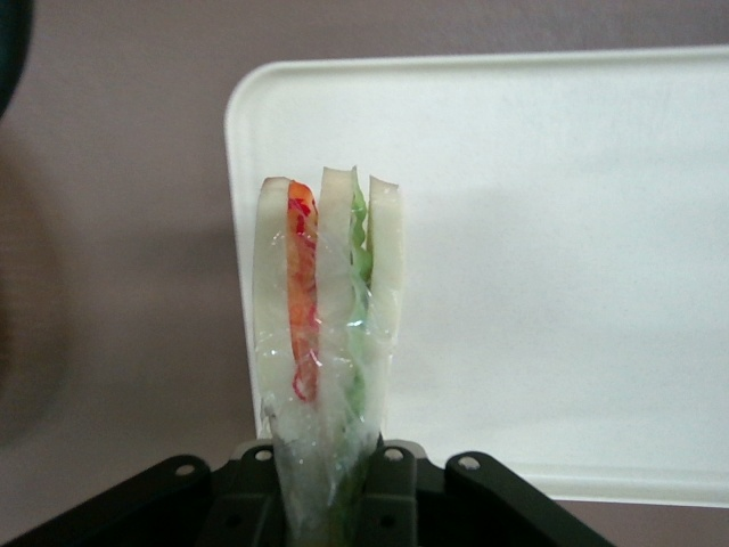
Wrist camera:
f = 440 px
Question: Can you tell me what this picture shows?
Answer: A black gripper holds a plastic-wrapped sandwich with red and green fillings over the edge of a white tray on a grayish-brown surface.

Question: The sandwich located at (327, 342): more than 5.4 centimetres from the lens or not? (Y/N)
Answer: Y

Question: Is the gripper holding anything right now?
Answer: Yes, it is holding a sandwich wrapped in clear plastic.

Question: Check whether the distance from the camera to the tray located at (547, 262) exceeds 15 centimetres. (Y/N)
Answer: Y

Question: How far apart are the sandwich located at (327, 342) and the tray located at (547, 262) in real space, point to point? Roughly is fine. Don't use digits.
Answer: Eighteen centimetres

